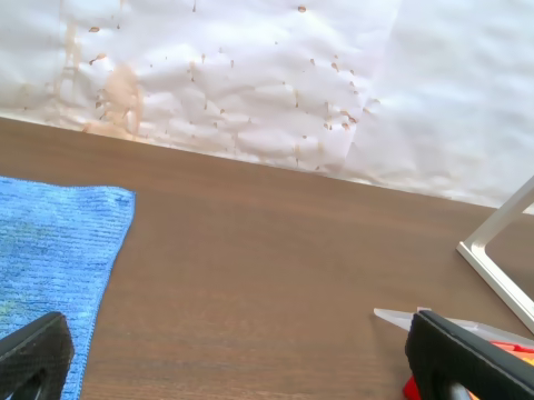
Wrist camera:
Looking down the gripper's axis, the fingertips are behind the square blue cloth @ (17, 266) by 7in.
From the hand's current position, the square blue cloth is to the left.
